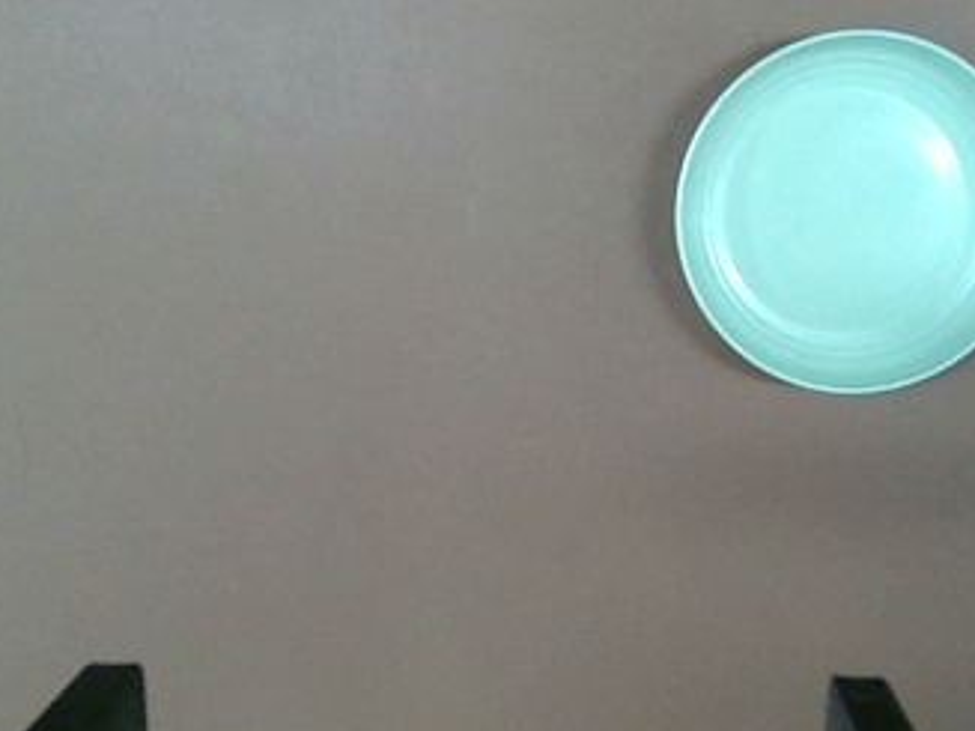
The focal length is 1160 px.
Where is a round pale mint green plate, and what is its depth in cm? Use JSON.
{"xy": [860, 186], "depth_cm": 65.3}
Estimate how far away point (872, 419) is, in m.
0.68
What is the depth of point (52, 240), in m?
0.67
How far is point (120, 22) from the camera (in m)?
0.66
